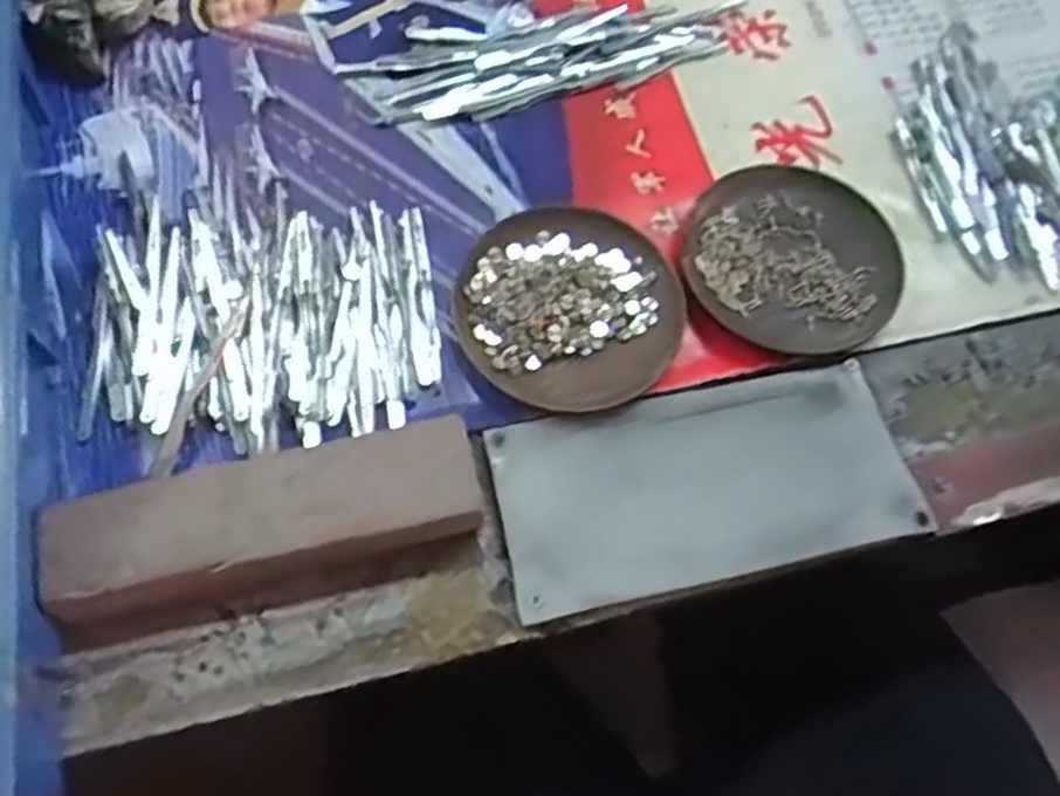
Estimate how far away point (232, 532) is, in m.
0.374
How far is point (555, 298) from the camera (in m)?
0.448
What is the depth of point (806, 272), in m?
0.471
